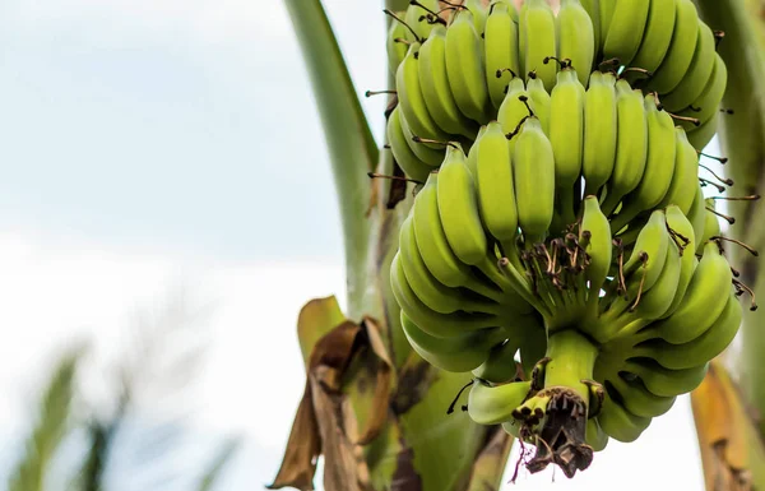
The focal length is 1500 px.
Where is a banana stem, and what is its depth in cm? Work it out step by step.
Location: (570, 361)
Edges: (568, 329), (585, 403)
Size in pixels = √((585 - 568)² + (403 - 329)²) = 76 px
Physical size ≈ 6.9 cm
Depth = focal length · physical size / size in pixels = 1500 · 6.9 / 76 = 136.2 cm
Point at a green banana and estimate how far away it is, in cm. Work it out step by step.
Location: (627, 146)
Edges: (612, 212), (626, 80)
Size in pixels = √((626 - 612)² + (212 - 80)²) = 133 px
Physical size ≈ 12.6 cm
Depth = focal length · physical size / size in pixels = 1500 · 12.6 / 133 = 142.1 cm
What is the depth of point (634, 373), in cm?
146.3
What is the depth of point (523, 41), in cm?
152.8
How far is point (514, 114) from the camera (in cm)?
143.5
